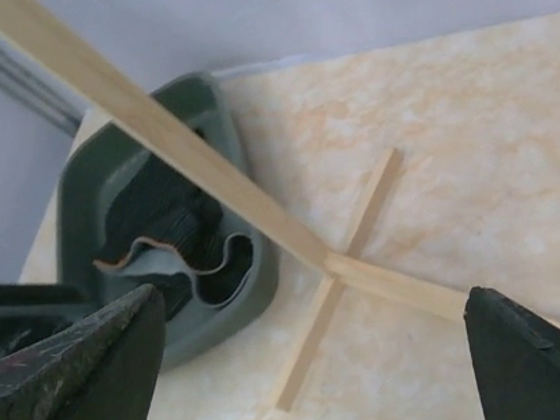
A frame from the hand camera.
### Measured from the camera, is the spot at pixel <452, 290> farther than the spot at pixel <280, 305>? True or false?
False

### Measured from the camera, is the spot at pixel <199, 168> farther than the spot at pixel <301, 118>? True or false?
False

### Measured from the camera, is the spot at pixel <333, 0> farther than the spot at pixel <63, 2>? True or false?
False

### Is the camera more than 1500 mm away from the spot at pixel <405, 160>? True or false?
False

